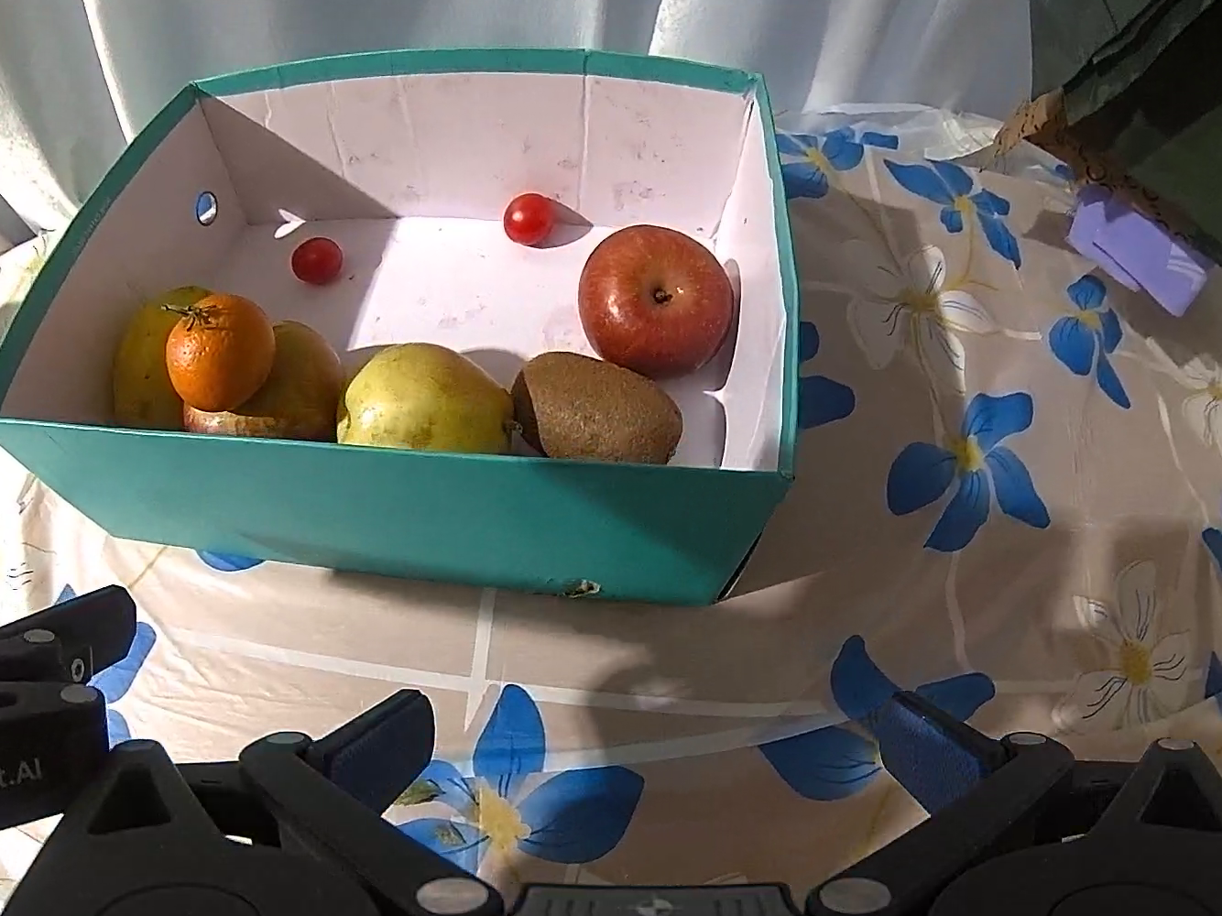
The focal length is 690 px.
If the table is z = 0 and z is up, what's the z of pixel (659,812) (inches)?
0.0
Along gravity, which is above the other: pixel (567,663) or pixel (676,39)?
pixel (676,39)
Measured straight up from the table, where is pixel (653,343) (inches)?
1.6
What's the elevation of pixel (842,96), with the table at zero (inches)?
0.7
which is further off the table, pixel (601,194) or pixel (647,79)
pixel (647,79)
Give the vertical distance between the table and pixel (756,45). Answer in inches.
2.1
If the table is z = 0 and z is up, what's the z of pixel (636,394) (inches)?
1.5
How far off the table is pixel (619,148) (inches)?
2.1
